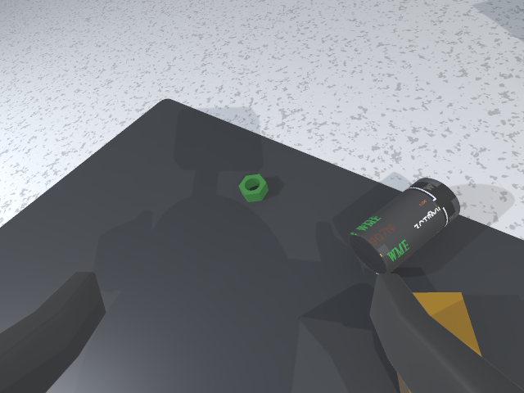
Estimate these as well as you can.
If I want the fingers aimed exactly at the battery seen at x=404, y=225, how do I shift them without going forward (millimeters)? 75 mm right and 6 mm up should do it.
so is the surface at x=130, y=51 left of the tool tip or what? Yep
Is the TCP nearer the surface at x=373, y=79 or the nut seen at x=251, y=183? Pretty sure it's the nut seen at x=251, y=183.
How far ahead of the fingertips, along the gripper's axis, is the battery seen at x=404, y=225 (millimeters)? Approximately 40 mm.
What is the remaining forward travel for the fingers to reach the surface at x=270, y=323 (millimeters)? Approximately 28 mm.
